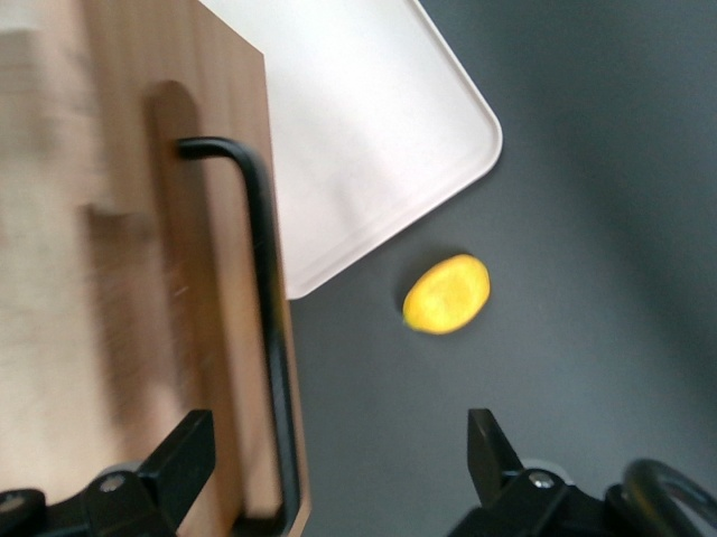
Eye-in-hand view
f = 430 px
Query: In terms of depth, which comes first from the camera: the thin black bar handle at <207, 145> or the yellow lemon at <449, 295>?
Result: The thin black bar handle.
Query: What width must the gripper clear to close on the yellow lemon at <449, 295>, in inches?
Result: Around 2.3 inches.
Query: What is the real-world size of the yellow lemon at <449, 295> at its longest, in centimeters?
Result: Around 8.4 centimeters.
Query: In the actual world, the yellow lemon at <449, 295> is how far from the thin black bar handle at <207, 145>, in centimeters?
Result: Around 26.2 centimeters.
